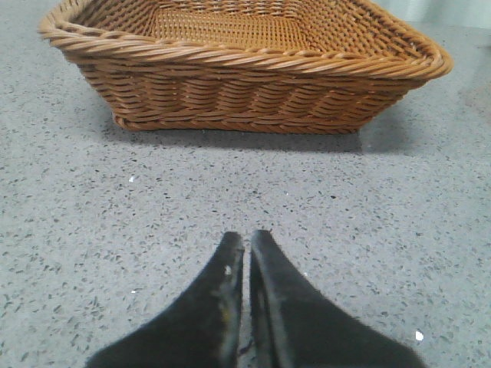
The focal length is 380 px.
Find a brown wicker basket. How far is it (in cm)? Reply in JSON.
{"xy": [245, 85], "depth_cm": 21.6}
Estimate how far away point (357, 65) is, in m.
0.203
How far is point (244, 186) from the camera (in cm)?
21.3
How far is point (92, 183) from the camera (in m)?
0.202
